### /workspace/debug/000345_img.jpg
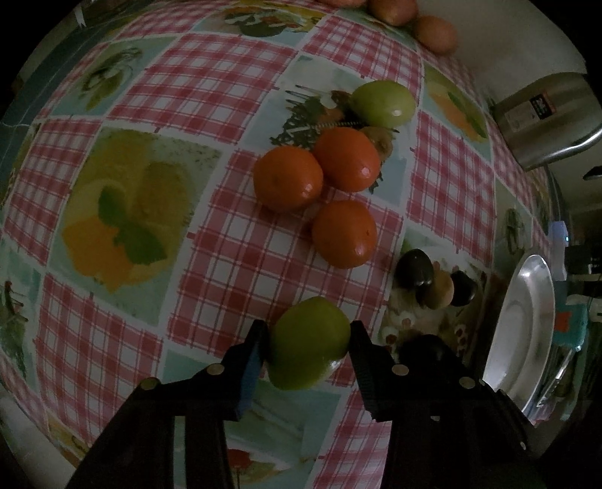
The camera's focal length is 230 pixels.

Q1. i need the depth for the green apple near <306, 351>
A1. 0.100 m

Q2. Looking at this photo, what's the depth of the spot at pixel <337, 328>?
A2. 0.104 m

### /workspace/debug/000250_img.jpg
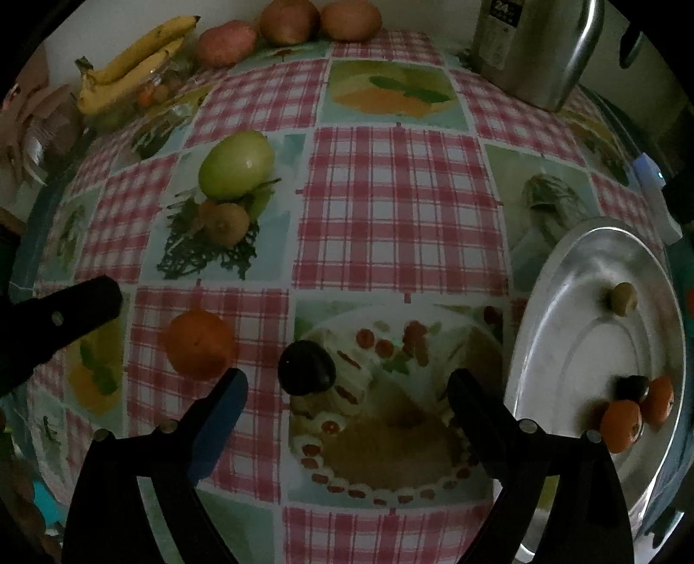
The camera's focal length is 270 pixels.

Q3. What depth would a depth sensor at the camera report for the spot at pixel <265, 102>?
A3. 0.179 m

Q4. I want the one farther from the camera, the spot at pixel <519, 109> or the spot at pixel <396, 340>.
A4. The spot at pixel <519, 109>

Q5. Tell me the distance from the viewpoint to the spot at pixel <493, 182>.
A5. 0.148 m

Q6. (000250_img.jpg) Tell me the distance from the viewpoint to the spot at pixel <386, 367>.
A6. 0.128 m

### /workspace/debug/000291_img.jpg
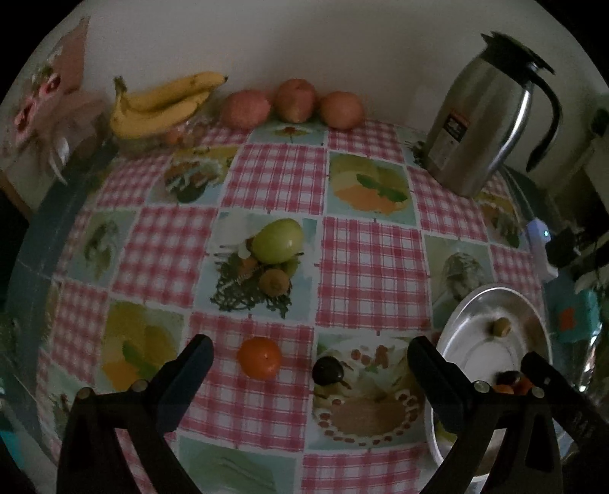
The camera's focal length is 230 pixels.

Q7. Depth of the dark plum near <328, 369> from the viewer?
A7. 0.180 m

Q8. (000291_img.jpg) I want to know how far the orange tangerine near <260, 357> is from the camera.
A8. 0.171 m

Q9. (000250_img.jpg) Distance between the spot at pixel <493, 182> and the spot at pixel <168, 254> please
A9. 0.227 m

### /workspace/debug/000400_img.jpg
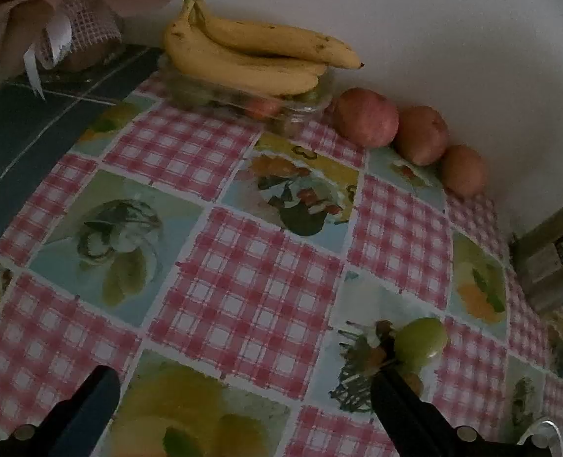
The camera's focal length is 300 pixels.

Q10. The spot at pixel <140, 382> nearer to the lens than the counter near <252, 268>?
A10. Yep

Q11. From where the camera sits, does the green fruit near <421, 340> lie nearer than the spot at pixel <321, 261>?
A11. Yep

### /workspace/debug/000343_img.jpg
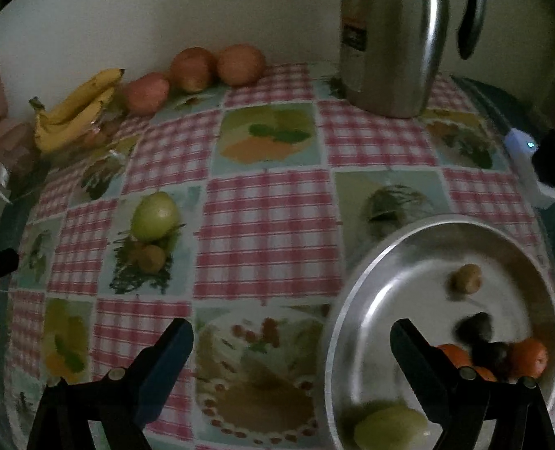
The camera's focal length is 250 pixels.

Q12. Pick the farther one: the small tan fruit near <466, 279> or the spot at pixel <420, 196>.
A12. The spot at pixel <420, 196>

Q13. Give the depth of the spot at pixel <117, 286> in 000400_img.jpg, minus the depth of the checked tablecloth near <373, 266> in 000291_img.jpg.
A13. -0.044 m

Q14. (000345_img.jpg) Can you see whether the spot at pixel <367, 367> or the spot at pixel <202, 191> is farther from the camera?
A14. The spot at pixel <202, 191>

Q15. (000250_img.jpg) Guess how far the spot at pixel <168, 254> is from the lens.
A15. 0.154 m

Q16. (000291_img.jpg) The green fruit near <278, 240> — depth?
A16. 0.209 m

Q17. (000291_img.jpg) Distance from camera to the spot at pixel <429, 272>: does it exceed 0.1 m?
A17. Yep

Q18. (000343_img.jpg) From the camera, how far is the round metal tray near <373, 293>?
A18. 0.167 m

